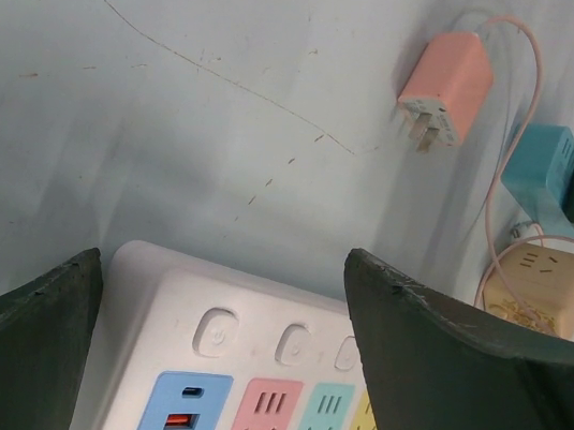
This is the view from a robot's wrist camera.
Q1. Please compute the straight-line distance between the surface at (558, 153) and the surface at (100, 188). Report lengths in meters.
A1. roughly 0.335 meters

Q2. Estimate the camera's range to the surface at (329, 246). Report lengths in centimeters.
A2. roughly 23.6 centimeters

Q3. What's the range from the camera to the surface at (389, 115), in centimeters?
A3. roughly 25.0 centimeters

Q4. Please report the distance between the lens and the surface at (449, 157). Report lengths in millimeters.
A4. roughly 308 millimeters

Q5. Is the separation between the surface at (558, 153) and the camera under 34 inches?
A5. yes

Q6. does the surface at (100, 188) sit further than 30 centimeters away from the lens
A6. no

